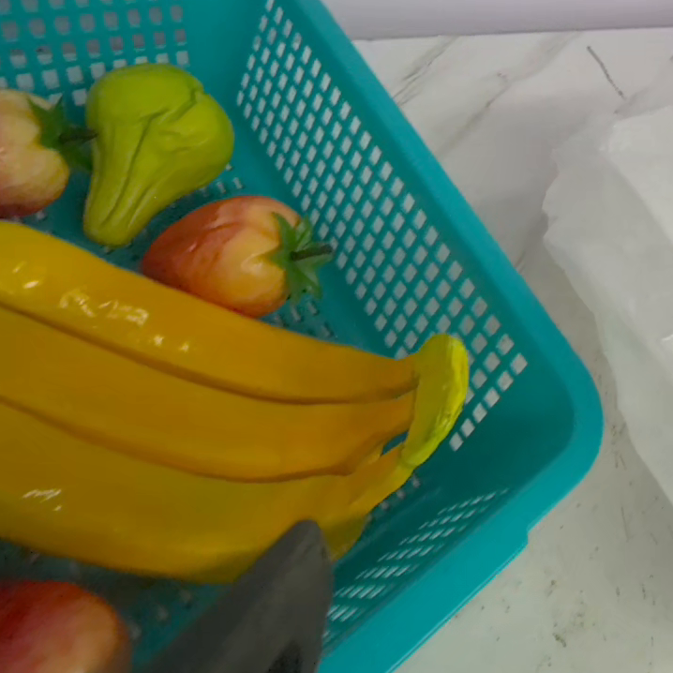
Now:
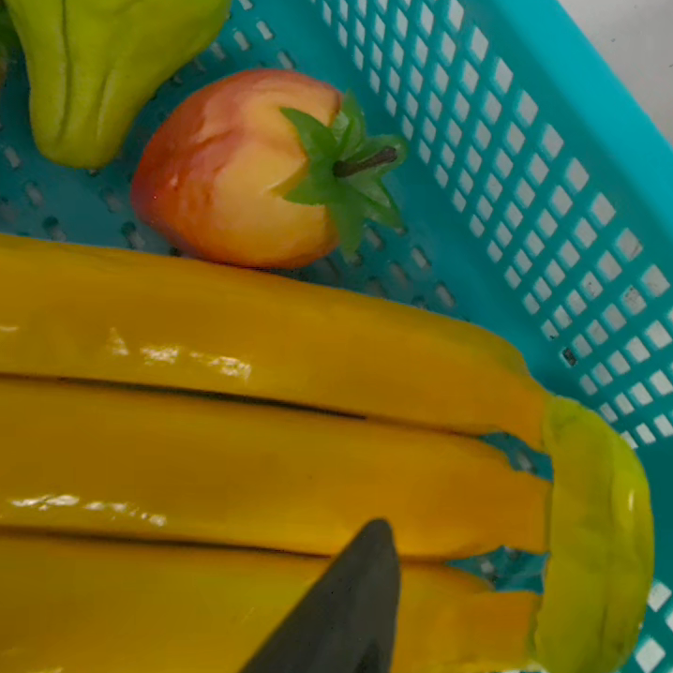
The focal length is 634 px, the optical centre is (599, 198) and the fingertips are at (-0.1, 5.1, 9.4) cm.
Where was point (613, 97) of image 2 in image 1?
[470, 220]
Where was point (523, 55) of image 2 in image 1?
[422, 192]
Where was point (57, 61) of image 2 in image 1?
[121, 175]
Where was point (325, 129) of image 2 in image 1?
[292, 230]
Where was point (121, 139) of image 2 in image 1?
[139, 230]
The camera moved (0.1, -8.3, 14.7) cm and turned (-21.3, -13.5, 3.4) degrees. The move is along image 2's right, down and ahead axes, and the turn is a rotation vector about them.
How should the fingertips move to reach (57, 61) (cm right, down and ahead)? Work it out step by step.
Same point in image 1: (121, 175)
Lens distortion: small
Without the rotation = (121, 175) rotated by (21.3, 13.5, -3.4) degrees = (292, -32)
Shift in x = 292 - 57 = 235 px
Pixels from centre = 292 - 599 = -307 px
Depth = (focal length * move right - pixels from centre * move ahead) / shift = (634 * 0.1 - (-307) * 14.7) / 235 = (63.4 - (-4512.9)) / 235 = 4576.3 / 235 = 19.5 cm
Right of the camera ≈ -16.7 cm
Down from the camera ≈ -3.9 cm
From the fingertips = (right, down, depth) - fingertips = (-16.7, -3.9, 19.5) - (-0.1, 5.1, 9.4) = (-16.6, -9.0, 10.1) cm
Between the fingers? no
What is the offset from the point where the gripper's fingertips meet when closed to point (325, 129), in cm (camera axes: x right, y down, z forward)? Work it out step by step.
Same point in image 1: (292, 230)
Lens distortion: small
Without the rotation = (292, 230) rotated by (21.3, 13.5, -3.4) degrees = (448, 7)
Shift in x = 448 - 325 = 123 px
Pixels from centre = 448 - 599 = -151 px
Depth = (focal length * move right - pixels from centre * move ahead) / shift = (634 * 0.1 - (-151) * 14.7) / 123 = (63.4 - (-2219.7)) / 123 = 2283.1 / 123 = 18.6 cm
Right of the camera = (x - centre x) * depth / focal length = (325 - 599) * 18.6 / 634 = -8.0 cm
Down from the camera = (y - centre y) * depth / focal length = (129 - 198) * 18.6 / 634 = -2.0 cm
From the fingertips = (right, down, depth) - fingertips = (-8.0, -2.0, 18.6) - (-0.1, 5.1, 9.4) = (-7.9, -7.1, 9.2) cm
Between the fingers? no
